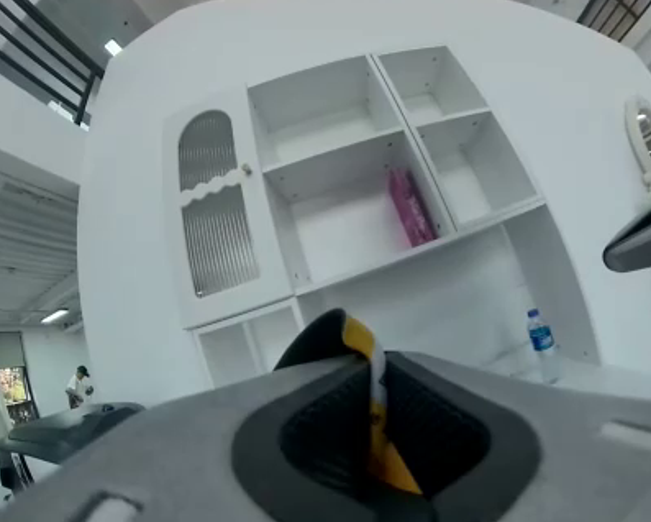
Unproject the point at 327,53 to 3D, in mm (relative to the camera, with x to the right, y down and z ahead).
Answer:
(-36, -944, 924)

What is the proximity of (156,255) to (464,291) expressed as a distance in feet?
4.02

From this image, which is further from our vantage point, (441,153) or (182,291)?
(441,153)

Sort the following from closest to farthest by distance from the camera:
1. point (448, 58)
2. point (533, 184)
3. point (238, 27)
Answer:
point (533, 184) < point (448, 58) < point (238, 27)

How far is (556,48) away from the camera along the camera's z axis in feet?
2.23

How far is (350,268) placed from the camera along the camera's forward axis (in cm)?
79.3

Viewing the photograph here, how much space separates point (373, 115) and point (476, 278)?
0.70m

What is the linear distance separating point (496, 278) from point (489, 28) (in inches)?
51.20

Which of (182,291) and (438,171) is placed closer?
(182,291)

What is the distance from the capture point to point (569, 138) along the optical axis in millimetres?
647

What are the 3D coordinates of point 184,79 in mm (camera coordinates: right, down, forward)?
(-817, -944, 1104)

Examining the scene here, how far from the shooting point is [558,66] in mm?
673

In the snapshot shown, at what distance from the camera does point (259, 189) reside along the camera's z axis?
0.60 m

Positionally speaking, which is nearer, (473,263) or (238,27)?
(473,263)

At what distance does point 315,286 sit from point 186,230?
0.37 m

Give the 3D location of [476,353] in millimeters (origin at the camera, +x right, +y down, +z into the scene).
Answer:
(493, 329, 715)

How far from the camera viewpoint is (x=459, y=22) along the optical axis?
80.6cm

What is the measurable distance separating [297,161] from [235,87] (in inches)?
13.93

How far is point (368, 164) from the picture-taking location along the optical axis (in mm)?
715

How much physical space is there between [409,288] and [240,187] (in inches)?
23.16

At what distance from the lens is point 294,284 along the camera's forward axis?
0.59 m

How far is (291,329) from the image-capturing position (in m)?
0.86

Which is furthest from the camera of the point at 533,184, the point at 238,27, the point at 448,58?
the point at 238,27
